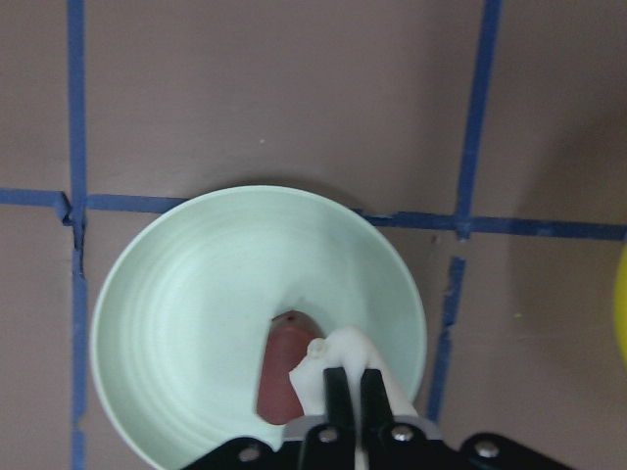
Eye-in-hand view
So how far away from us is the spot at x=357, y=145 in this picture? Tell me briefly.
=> Somewhere near 27.3 cm.
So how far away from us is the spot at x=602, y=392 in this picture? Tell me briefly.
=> Somewhere near 30.1 cm.
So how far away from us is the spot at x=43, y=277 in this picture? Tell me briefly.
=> Somewhere near 29.0 cm.
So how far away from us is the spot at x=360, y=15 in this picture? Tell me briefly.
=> Somewhere near 25.9 cm.
